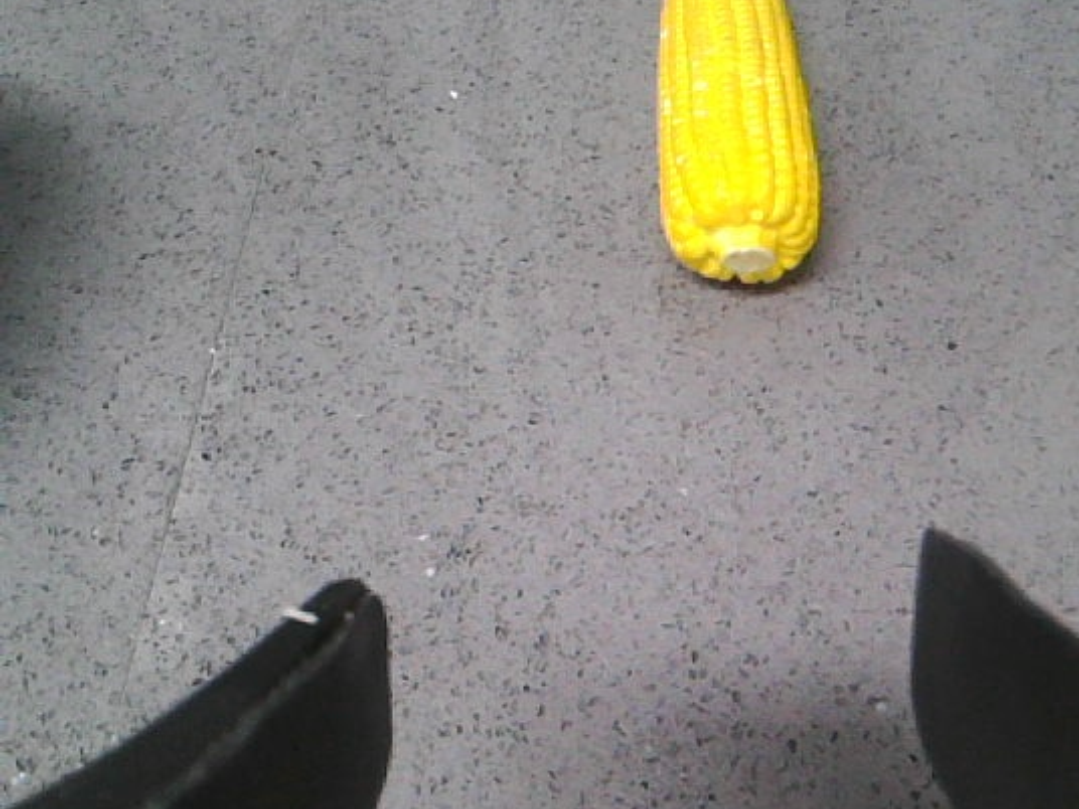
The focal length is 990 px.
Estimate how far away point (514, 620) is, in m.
0.275
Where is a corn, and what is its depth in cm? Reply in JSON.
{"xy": [739, 105], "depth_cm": 31.8}
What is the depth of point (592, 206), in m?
0.354
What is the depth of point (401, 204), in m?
0.352
